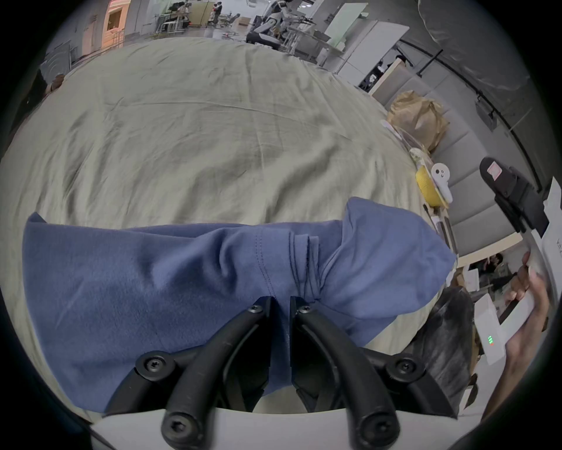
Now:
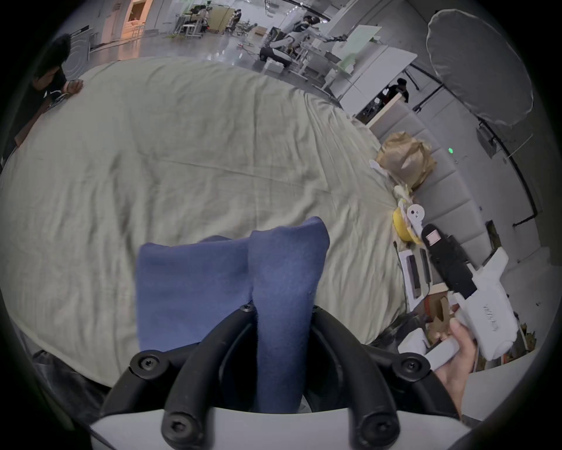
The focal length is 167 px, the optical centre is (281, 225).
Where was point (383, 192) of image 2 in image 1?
[401, 152]
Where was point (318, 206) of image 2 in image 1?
[341, 150]
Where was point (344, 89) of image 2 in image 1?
[337, 67]
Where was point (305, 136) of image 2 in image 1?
[309, 87]
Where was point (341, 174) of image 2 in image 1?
[357, 125]
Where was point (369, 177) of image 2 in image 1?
[385, 135]
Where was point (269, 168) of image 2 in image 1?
[272, 105]
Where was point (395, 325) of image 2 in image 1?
[441, 302]
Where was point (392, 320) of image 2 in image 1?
[438, 297]
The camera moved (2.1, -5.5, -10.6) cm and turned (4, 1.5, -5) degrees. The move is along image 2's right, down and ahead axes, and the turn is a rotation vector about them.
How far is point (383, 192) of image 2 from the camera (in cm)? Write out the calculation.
In image 1: (401, 152)
Lens distortion: too large to triangulate
Depth by eye ~ 58.9 cm
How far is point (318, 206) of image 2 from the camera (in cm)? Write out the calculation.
In image 1: (341, 150)
Lens distortion: too large to triangulate
Depth by eye ~ 36.6 cm
